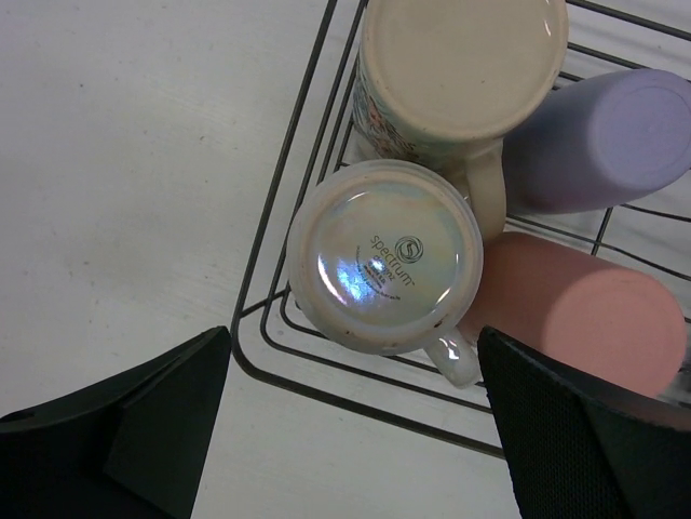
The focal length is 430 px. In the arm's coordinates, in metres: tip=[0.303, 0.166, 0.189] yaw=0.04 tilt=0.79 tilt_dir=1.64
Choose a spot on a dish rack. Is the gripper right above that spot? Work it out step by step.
Dish rack: at (402, 391)
Where the gripper would land: (353, 300)
Error right in the image ≈ 0.032 m
Error up in the image ≈ -0.098 m
Image right, in the arm's axes = (cos(yaw), sin(yaw)) = (cos(0.04), sin(0.04)) = (0.999, 0.040)
Image up, in the arm's axes = (-sin(yaw), cos(yaw)) = (-0.040, 0.999)
Move = error right · image right + error up · image up = 0.032 · (0.999, 0.040) + (-0.098) · (-0.040, 0.999) = (0.036, -0.097) m
New position = tip + move = (0.303, 0.166) + (0.036, -0.097) = (0.339, 0.069) m
Distance to move = √(0.036² + (-0.097)²) = 0.103 m
Lined up (within 0.02 m)? 0.103 ≥ 0.02, so no
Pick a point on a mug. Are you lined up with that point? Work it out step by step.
Mug: at (384, 248)
Where the gripper would land: (353, 300)
Error right in the image ≈ 0.014 m
Error up in the image ≈ 0.022 m
Image right, in the arm's axes = (cos(yaw), sin(yaw)) = (cos(0.04), sin(0.04)) = (0.999, 0.040)
Image up, in the arm's axes = (-sin(yaw), cos(yaw)) = (-0.040, 0.999)
Move = error right · image right + error up · image up = 0.014 · (0.999, 0.040) + 0.022 · (-0.040, 0.999) = (0.013, 0.023) m
New position = tip + move = (0.303, 0.166) + (0.013, 0.023) = (0.316, 0.189) m
Distance to move = √(0.013² + 0.023²) = 0.026 m
Lined up (within 0.02 m)? 0.026 ≥ 0.02, so no
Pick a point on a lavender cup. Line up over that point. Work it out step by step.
Lavender cup: at (606, 141)
Where the gripper would land: (353, 300)
Error right in the image ≈ 0.109 m
Error up in the image ≈ 0.068 m
Image right, in the arm's axes = (cos(yaw), sin(yaw)) = (cos(0.04), sin(0.04)) = (0.999, 0.040)
Image up, in the arm's axes = (-sin(yaw), cos(yaw)) = (-0.040, 0.999)
Move = error right · image right + error up · image up = 0.109 · (0.999, 0.040) + 0.068 · (-0.040, 0.999) = (0.106, 0.072) m
New position = tip + move = (0.303, 0.166) + (0.106, 0.072) = (0.409, 0.238) m
Distance to move = √(0.106² + 0.072²) = 0.128 m
Lined up before the move (within 0.02 m)? 0.128 ≥ 0.02, so no
